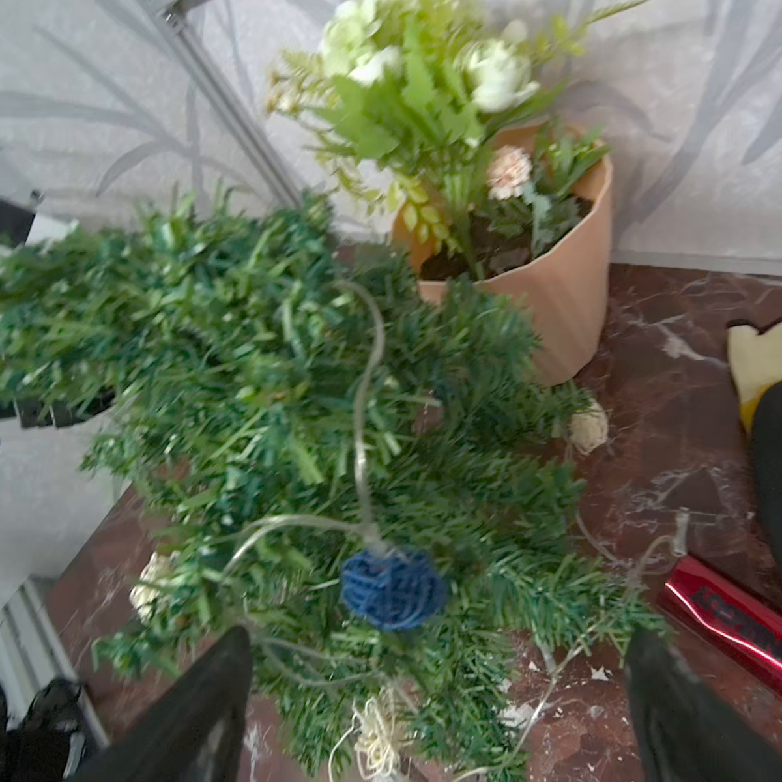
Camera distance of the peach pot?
~348 millimeters
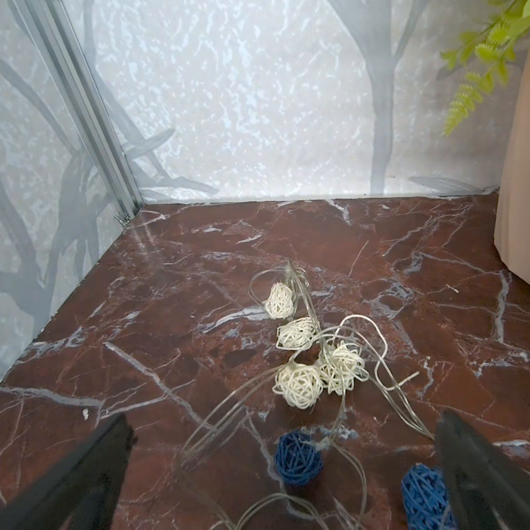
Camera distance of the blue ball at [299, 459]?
~177 millimeters
